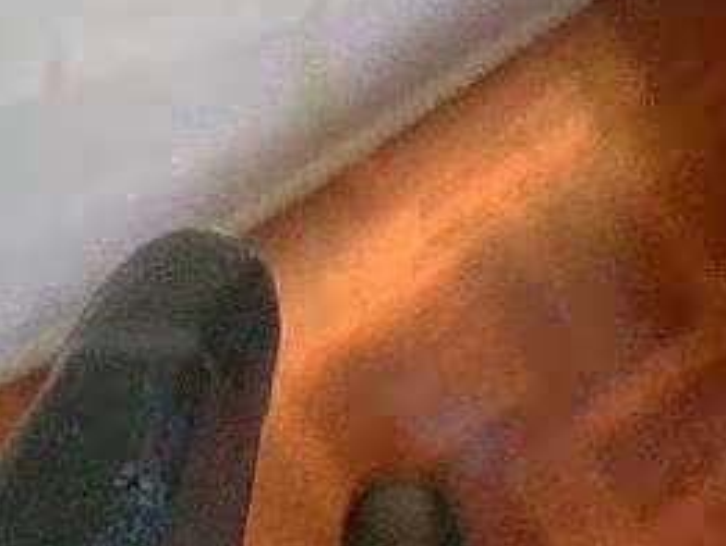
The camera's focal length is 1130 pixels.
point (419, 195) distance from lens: 65 centimeters
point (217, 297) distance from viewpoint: 9 centimeters
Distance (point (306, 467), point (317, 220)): 14 centimeters
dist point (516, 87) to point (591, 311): 14 centimeters
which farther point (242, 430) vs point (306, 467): point (306, 467)
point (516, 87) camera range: 65 centimeters
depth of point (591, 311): 64 centimeters
